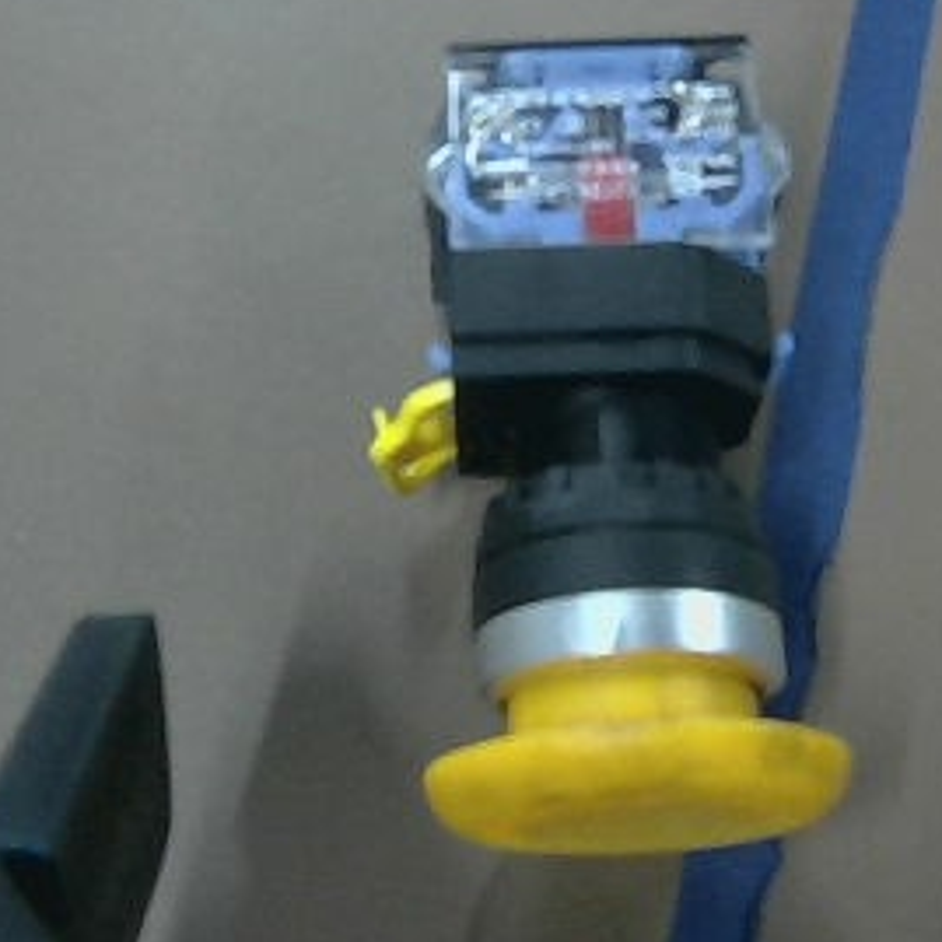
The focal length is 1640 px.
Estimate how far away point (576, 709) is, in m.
0.143
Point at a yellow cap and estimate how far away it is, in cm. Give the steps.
Location: (649, 754)
Opposite edges: (449, 752), (849, 752)
Size in the image = 849 - 449 = 400 px
Real size: about 3.5 cm
Depth = focal length * real size / size in the image = 1640 * 3.5 / 400 = 14.3 cm
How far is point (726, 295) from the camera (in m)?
0.160
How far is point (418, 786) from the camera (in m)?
0.168
